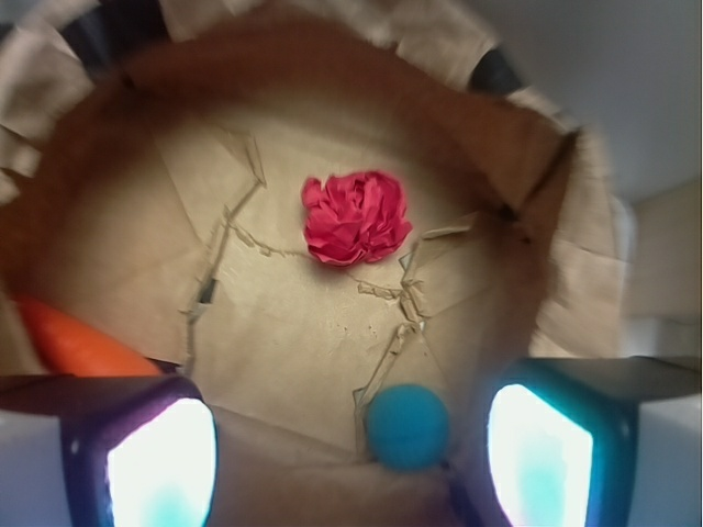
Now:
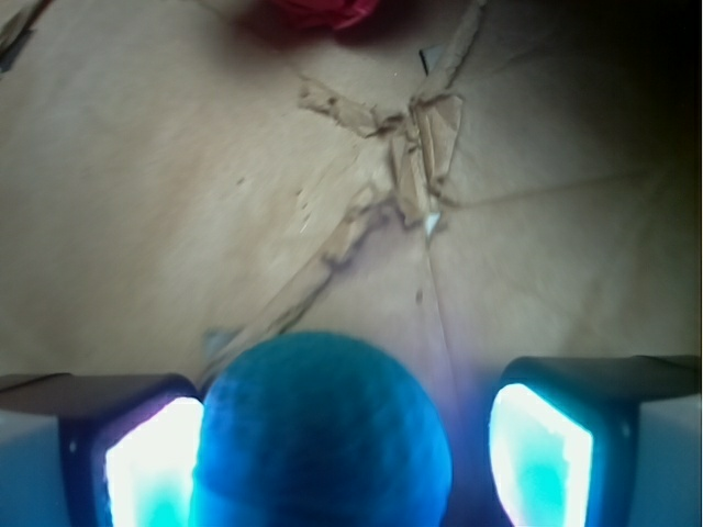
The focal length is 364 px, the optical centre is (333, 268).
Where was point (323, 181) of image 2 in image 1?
[377, 321]
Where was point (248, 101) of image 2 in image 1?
[338, 295]
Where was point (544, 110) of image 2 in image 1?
[450, 270]
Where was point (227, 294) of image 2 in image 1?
[354, 375]
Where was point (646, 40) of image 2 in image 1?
[485, 228]
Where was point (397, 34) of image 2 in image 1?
[387, 252]
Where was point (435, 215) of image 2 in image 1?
[422, 322]
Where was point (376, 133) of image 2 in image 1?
[392, 297]
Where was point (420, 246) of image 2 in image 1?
[421, 336]
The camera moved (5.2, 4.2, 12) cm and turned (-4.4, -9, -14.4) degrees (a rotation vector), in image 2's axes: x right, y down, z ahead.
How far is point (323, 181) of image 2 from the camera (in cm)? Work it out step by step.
Same point in image 1: (377, 321)
Lens distortion: small
With the camera's turn undone = (377, 321) rotated by (4.4, 9, 14.4) degrees = (424, 311)
Parallax in y = 311 − 181 = 130 px
Pixels from centre = 311 − 268 = 43 px
Depth = (focal length × move down − pixels from centre × move ahead) / parallax = (364 × 4.2 − 43 × 12) / 130 = (1528.8 − 516) / 130 = 1012.8 / 130 = 7.8 cm
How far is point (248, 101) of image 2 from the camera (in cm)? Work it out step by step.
Same point in image 1: (338, 295)
Lens distortion: small
With the camera's turn undone = (338, 295) rotated by (4.4, 9, 14.4) degrees = (392, 275)
Parallax in y = 275 − 101 = 174 px
Pixels from centre = 275 − 268 = 7 px
Depth = (focal length × move down − pixels from centre × move ahead) / parallax = (364 × 4.2 − 7 × 12) / 174 = (1528.8 − 84) / 174 = 1444.8 / 174 = 8.3 cm
